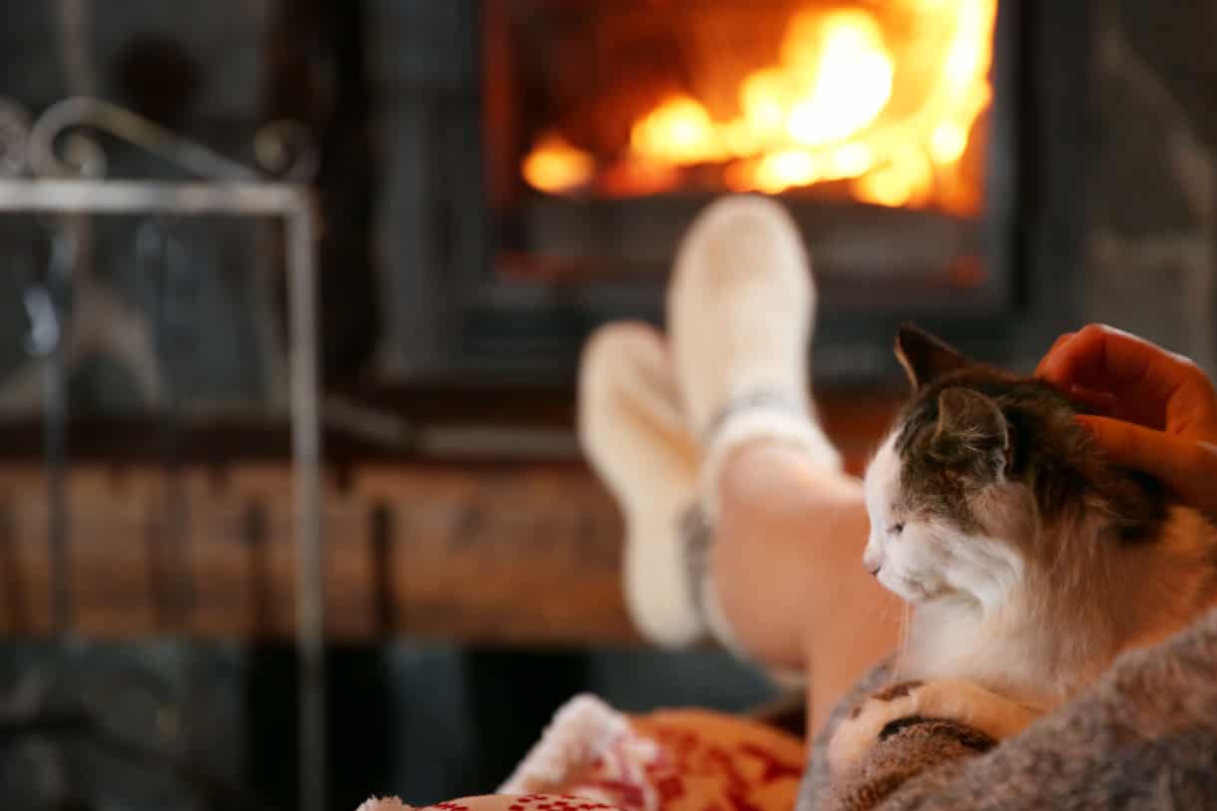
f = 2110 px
Q1. Before I do anything, I need to know how wide the cat at (1016,551) is. Use millimeters. Roughly is fine. Spell it out.
A1. one hundred fifty-one millimetres

Q2. Along the viewing direction, how far away is the cat at (1016,551), in millimeters? Roughly is fine. Spell it out.
A2. one thousand six millimetres

